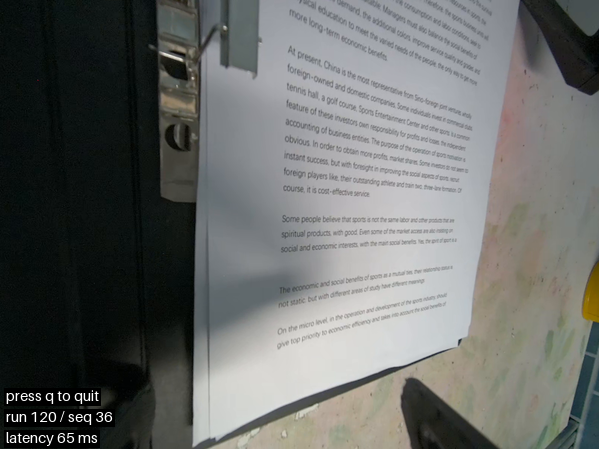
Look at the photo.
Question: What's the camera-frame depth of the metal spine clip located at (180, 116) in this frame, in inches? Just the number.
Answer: 3.4

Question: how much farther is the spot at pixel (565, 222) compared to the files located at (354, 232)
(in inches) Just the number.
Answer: 7.3

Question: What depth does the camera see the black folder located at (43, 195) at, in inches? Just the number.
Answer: 2.6

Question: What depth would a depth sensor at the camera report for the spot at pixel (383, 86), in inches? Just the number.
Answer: 5.5

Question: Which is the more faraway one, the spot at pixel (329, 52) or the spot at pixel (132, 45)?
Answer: spot at pixel (329, 52)

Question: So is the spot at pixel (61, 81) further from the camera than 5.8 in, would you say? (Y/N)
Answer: N

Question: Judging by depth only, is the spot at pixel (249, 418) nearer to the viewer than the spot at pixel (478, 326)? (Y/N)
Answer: Y

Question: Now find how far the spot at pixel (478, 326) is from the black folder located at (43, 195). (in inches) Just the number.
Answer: 12.2

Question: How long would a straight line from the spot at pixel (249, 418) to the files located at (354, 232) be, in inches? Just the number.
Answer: 4.0

